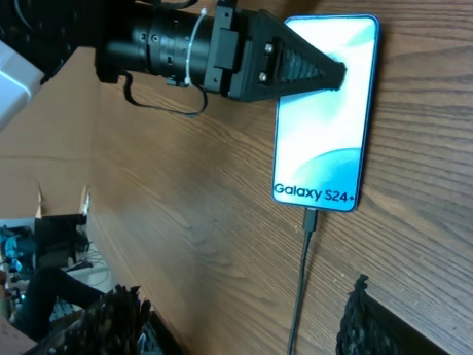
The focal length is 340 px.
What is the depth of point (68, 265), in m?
3.334
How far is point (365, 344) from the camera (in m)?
0.080
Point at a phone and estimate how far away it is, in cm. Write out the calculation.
Position in the image: (322, 119)
Opposite edges: (277, 105), (370, 114)
Apparent size = sqrt((370 - 277)**2 + (114 - 105)**2) = 93 px
Real size ~ 8.1 cm
Distance = focal length * real size / apparent size = 340 * 8.1 / 93 = 29.6 cm
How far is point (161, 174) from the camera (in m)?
0.557
